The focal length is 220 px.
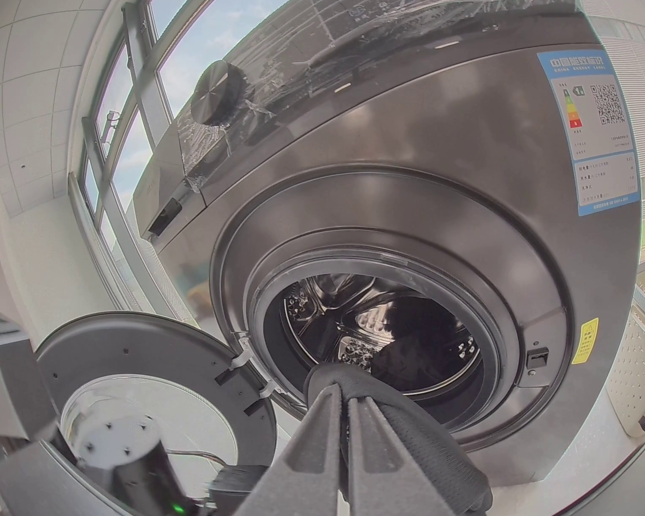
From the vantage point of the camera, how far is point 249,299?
276 millimetres

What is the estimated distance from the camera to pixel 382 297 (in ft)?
1.82

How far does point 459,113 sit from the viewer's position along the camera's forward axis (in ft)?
0.35

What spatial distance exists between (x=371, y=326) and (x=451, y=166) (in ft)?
1.71

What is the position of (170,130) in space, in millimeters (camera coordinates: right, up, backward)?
(-187, 157, -219)

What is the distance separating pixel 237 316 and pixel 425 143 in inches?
12.14

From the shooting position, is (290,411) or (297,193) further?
(290,411)

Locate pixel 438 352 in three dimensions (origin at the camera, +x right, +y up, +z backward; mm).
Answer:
(259, -210, -426)

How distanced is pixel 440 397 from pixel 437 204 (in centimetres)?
30.7

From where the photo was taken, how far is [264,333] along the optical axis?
11.61 inches

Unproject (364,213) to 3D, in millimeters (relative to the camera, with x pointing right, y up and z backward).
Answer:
(33, 35, -168)

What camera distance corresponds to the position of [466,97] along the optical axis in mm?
101

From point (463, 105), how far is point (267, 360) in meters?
0.38

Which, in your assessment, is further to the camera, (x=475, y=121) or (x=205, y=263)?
(x=205, y=263)

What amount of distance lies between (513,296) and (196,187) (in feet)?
1.06

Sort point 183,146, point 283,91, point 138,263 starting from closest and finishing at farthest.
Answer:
1. point 283,91
2. point 183,146
3. point 138,263

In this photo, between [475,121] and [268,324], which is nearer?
[475,121]

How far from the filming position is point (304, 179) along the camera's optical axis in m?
0.17

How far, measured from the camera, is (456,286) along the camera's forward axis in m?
0.16

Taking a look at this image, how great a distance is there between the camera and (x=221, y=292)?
293 mm

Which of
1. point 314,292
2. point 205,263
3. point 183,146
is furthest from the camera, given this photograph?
point 314,292

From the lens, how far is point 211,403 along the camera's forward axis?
0.922 feet

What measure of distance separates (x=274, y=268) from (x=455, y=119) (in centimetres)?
20.6
